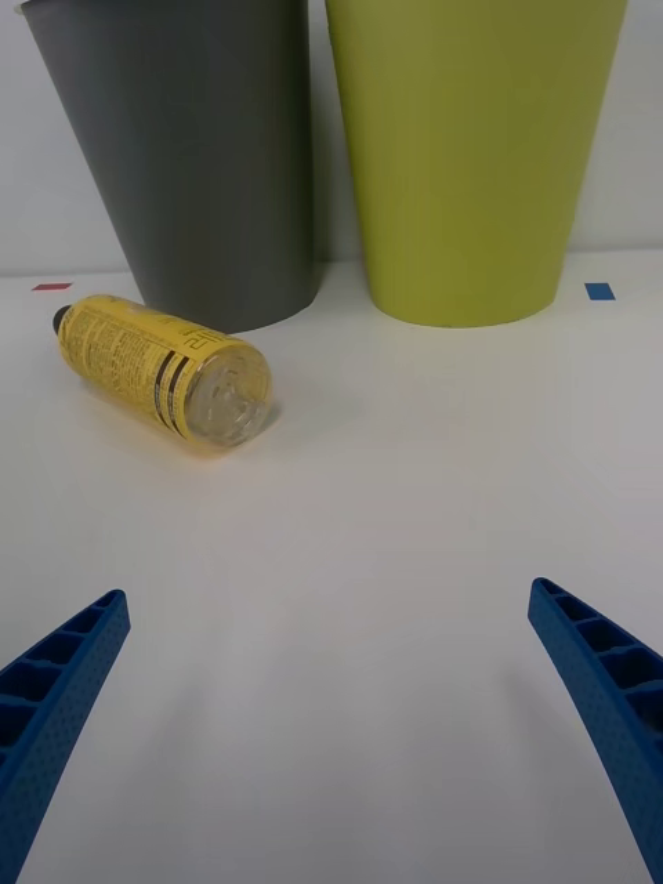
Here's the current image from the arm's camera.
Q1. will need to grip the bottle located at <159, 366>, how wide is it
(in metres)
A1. approx. 0.063 m

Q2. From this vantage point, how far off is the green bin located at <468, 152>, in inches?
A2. approx. 13.3 in

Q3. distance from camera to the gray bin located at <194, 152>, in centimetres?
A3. approx. 36.3 cm

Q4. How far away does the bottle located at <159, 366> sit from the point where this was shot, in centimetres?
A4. approx. 29.0 cm

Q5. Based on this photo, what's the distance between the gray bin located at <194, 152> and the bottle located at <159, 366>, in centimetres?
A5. approx. 17.1 cm

